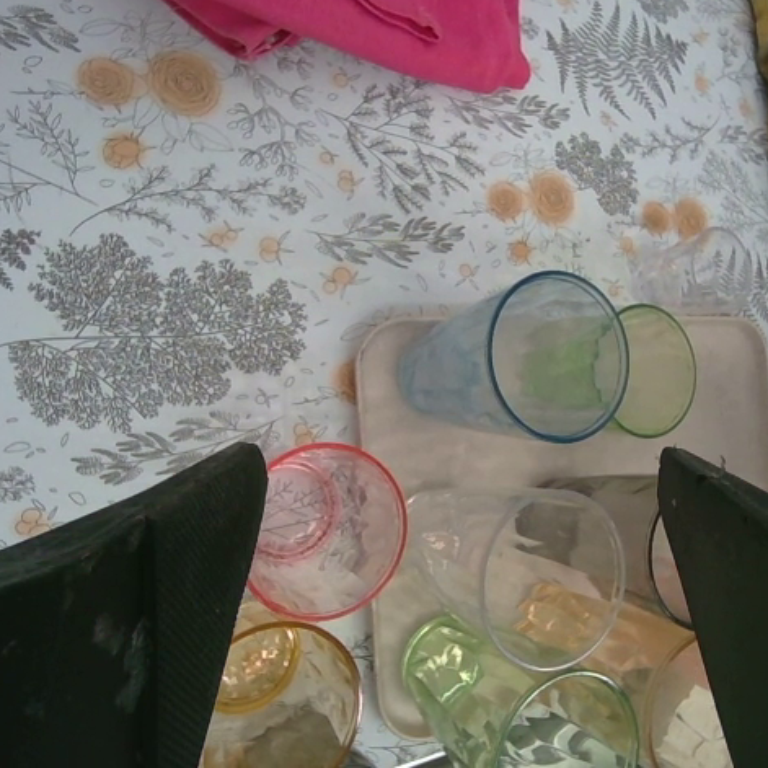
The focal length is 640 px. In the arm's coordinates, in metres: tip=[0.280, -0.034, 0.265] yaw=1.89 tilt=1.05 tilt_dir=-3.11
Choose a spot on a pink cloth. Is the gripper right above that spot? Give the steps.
Pink cloth: pixel (454, 35)
Going straight down, the gripper lands at: (269, 452)
Offset right in the image ≈ 0.105 m
Offset up in the image ≈ 0.278 m
Image right, in the arm's axes = (cos(yaw), sin(yaw)) = (cos(1.89), sin(1.89)) = (-0.314, 0.949)
Image up, in the arm's axes = (-sin(yaw), cos(yaw)) = (-0.949, -0.314)
Move = offset right * image right + offset up * image up = 0.105 * (-0.314, 0.949) + 0.278 * (-0.949, -0.314) = (-0.297, 0.012) m
Goal = tip + move = (0.280, -0.034) + (-0.297, 0.012) = (-0.017, -0.022) m
Distance to move = sqrt((-0.297)^2 + 0.012^2) = 0.297 m
Lined up (within 0.02 m)? 0.297 >= 0.02, so no
